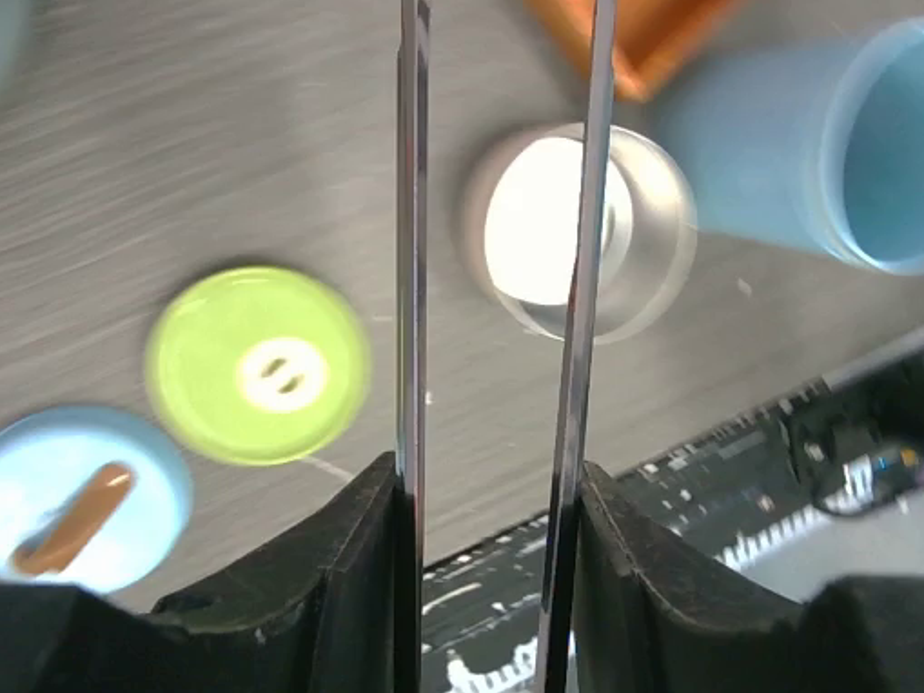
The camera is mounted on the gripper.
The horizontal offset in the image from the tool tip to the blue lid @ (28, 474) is 24.1 cm left.
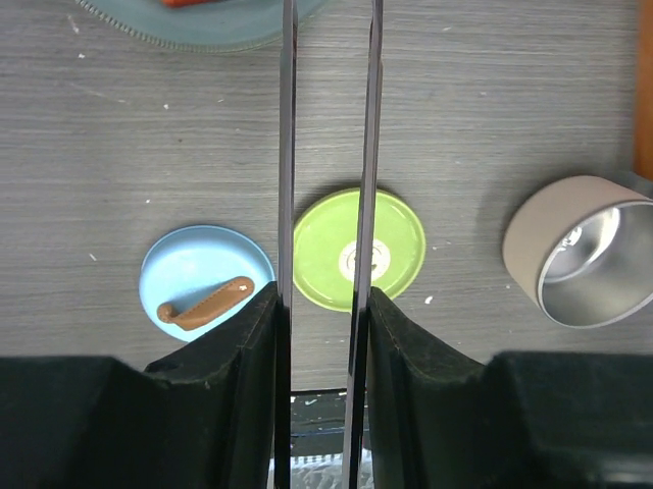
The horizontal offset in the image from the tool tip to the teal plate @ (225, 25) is 5.8 cm left.
